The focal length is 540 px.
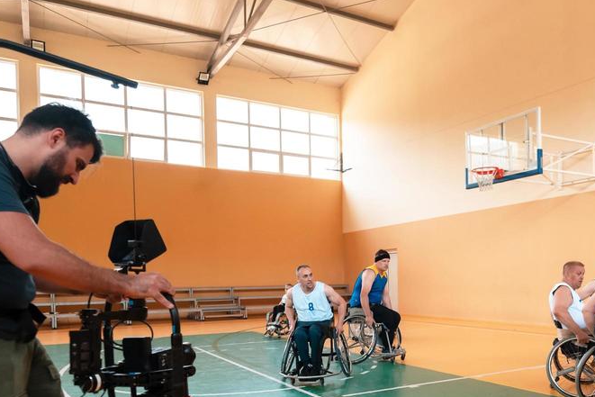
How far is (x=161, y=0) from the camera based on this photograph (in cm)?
1339

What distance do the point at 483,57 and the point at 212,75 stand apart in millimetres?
7210

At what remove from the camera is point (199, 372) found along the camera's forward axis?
6.04 meters

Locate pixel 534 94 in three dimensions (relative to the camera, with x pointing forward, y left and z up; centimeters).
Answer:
(1003, -451, 193)

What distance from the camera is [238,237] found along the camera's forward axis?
15.2m

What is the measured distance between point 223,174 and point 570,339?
12.0 m

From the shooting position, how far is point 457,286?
11502 mm

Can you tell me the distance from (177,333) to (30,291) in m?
0.46

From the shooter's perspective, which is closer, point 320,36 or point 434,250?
point 434,250

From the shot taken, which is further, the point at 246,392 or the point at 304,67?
the point at 304,67

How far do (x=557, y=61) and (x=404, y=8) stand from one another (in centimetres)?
535

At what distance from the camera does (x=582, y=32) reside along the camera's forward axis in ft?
30.1

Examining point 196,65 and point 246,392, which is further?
point 196,65

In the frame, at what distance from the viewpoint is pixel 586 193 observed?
8729 millimetres

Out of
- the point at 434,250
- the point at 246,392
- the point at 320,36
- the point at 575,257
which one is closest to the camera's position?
the point at 246,392

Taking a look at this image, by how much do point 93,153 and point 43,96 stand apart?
13461mm

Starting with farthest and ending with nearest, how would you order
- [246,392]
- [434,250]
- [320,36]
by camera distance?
[320,36] → [434,250] → [246,392]

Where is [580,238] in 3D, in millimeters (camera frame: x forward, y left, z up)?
(8703, -4924, -671)

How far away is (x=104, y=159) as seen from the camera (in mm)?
14892

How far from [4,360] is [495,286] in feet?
33.5

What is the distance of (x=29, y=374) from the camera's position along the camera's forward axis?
5.46ft

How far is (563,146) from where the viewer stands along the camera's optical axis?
9302 mm

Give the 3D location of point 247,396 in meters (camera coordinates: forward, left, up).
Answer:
(4.59, 0.42, -1.75)
